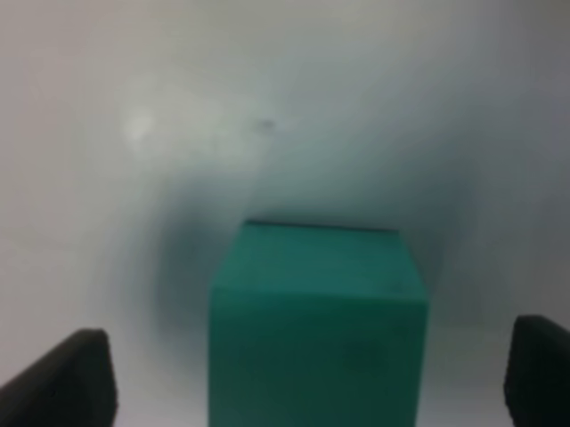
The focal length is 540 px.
Input: Work out how far pixel (x=101, y=145) is from pixel (x=541, y=75). Answer in cm.
Output: 10.2
Input: What depth does the camera see pixel (x=264, y=148) at (cm)?
Output: 13.0
Input: How far is pixel (x=541, y=75) from where the picture was taken (cm)?
Output: 12.3
Input: What's the z-distance of pixel (x=156, y=358) from the camera (cm)?
Output: 14.4
Input: For this image, determine the depth of pixel (x=90, y=245). Answer in cm.
Output: 13.6
